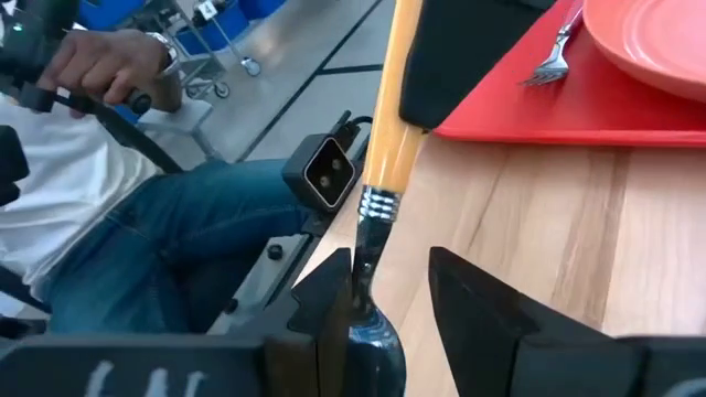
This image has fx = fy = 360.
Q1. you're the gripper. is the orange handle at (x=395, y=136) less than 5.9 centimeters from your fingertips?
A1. yes

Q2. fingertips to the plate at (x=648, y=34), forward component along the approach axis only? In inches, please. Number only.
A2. 6.9

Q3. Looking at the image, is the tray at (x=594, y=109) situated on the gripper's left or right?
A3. right

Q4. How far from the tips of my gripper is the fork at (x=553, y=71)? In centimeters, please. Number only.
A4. 25.1

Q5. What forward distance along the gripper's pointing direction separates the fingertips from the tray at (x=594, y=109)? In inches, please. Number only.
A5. 6.0

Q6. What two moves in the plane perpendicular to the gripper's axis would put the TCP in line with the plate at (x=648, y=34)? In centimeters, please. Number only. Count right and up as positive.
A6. (19.3, 7.7)

